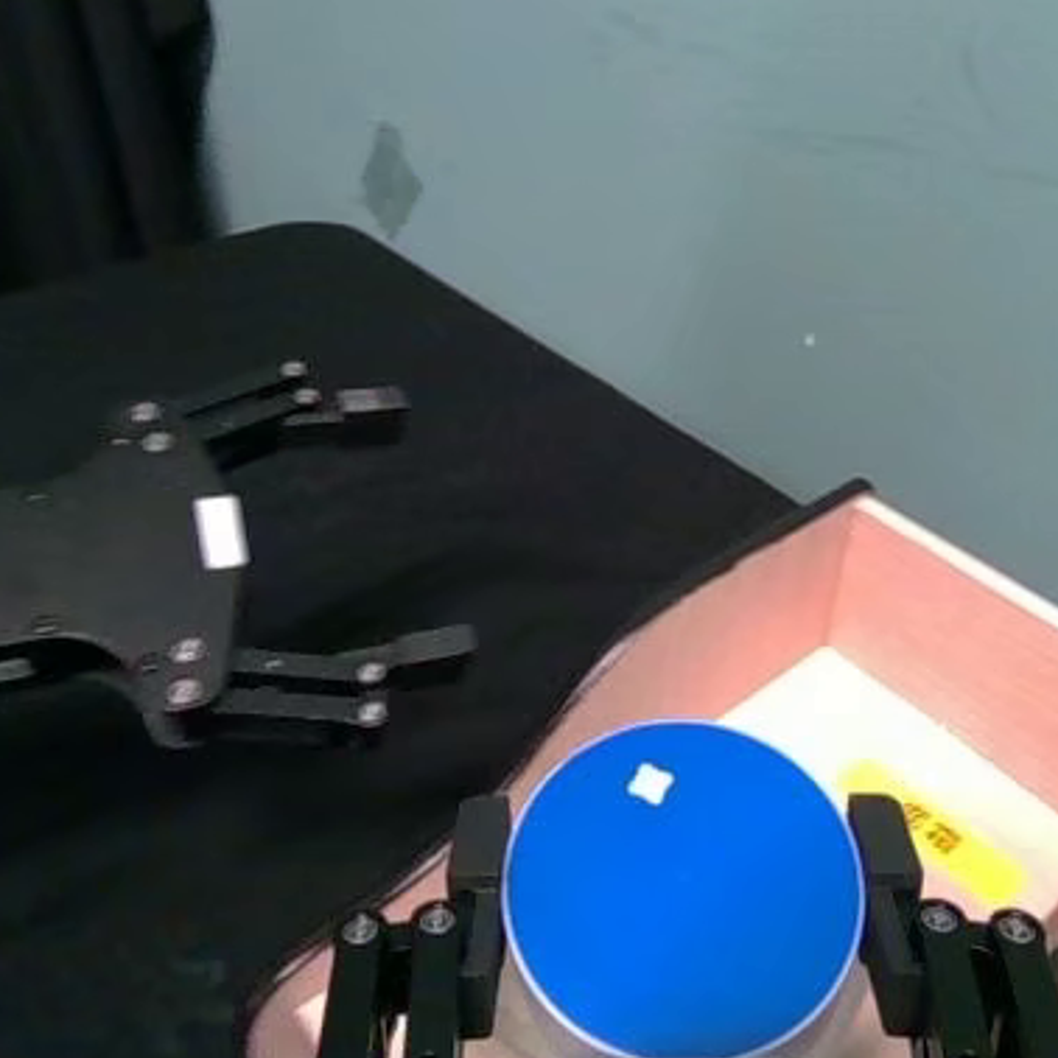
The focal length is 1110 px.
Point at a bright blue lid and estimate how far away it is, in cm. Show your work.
Position in the image: (681, 869)
Endpoints: (505, 891), (860, 891)
Size in the image = 860 - 505 = 355 px
True size ~ 4.6 cm
Distance from the camera = focal length * true size / size in the image = 1110 * 4.6 / 355 = 14.4 cm
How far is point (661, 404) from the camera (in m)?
0.59
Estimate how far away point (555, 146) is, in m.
0.57
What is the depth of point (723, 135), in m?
0.48
